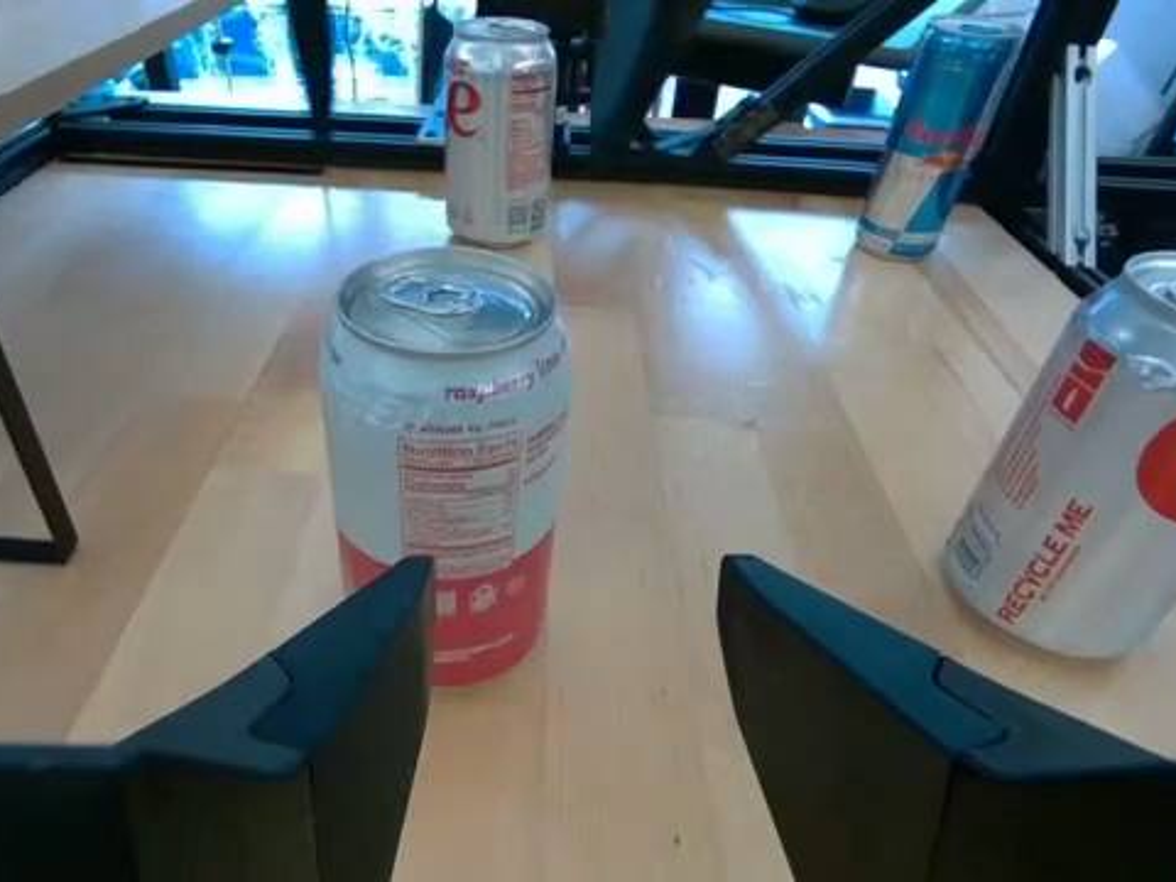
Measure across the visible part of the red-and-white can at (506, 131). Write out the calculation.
Actual size ≈ 6.3 cm
Endpoints: (444, 131), (552, 131)
Size in the image = 552 - 444 = 108 px
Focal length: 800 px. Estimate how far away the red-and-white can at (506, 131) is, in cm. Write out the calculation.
Distance from the camera = focal length * actual size / size in the image = 800 * 6.3 / 108 = 46.7 cm
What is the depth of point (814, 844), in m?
0.080
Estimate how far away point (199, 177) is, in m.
0.578
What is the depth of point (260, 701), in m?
0.065
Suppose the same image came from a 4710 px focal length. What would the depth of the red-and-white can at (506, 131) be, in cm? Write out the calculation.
Distance from the camera = focal length * actual size / size in the image = 4710 * 6.3 / 108 = 274.8 cm
